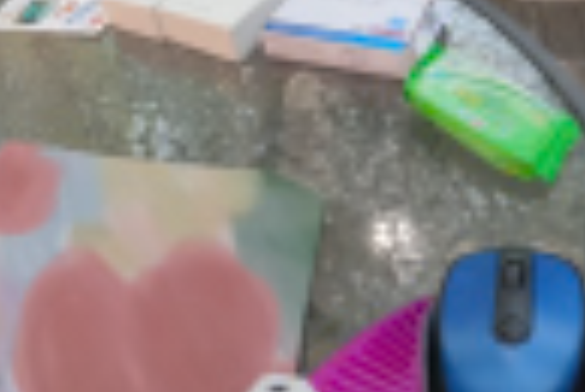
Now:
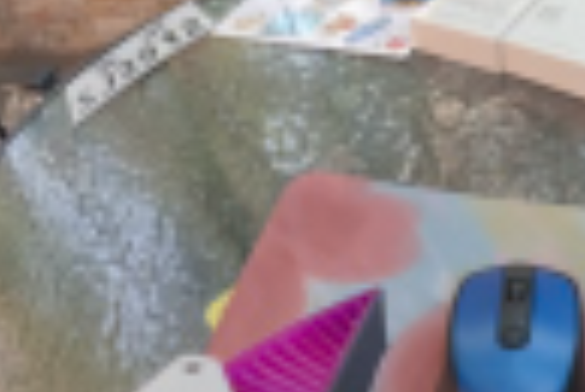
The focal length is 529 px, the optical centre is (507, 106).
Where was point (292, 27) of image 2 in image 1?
[35, 14]
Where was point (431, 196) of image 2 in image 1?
[75, 157]
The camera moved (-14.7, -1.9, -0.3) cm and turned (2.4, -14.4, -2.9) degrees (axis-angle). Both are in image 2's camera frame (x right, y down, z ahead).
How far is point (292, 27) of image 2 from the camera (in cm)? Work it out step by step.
Match in image 1: (35, 14)
Lens distortion: too large to triangulate
Estimated depth ~ 42.0 cm
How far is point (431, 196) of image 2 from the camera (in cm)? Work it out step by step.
Match in image 1: (75, 157)
Lens distortion: too large to triangulate
Estimated depth ~ 28.3 cm
